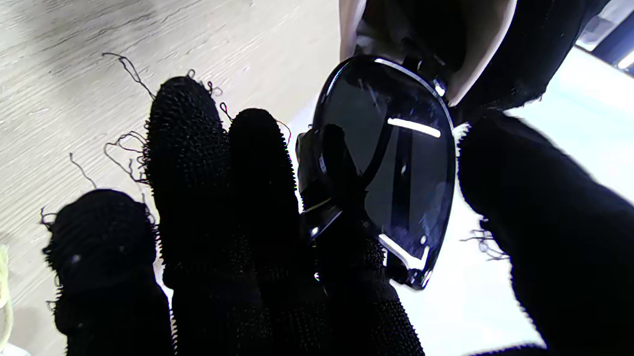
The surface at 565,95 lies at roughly 86.2 cm from the camera.
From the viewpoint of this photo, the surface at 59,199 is 23.4 cm away.
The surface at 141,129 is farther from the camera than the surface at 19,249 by 5.0 cm.
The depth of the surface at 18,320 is 25.6 cm.
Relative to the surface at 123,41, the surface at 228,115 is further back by 17.5 cm.
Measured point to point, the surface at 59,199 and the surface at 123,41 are 12.5 cm apart.
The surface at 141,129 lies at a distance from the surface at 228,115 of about 12.7 cm.
